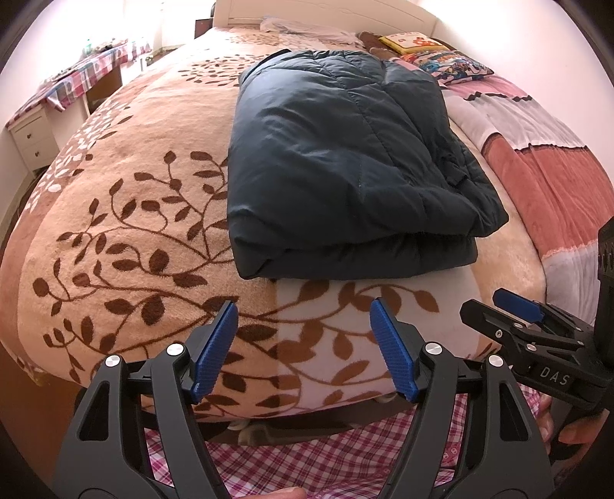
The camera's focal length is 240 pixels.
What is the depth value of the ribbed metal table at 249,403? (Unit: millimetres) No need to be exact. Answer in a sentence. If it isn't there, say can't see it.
can't see it
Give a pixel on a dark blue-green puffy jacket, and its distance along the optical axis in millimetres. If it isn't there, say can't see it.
345,165, 138 millimeters
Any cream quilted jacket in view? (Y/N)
N
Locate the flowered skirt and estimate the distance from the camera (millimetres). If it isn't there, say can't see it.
can't see it
